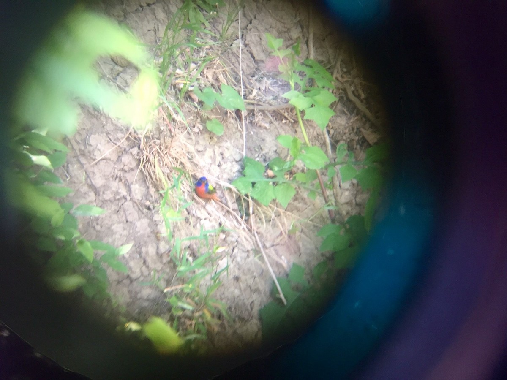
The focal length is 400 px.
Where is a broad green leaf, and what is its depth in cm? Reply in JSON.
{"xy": [33, 200], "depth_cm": 89.8}
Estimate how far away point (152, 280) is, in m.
0.929
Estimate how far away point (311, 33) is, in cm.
98.4
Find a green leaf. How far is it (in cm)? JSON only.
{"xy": [43, 142], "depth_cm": 90.9}
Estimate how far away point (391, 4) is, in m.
0.864
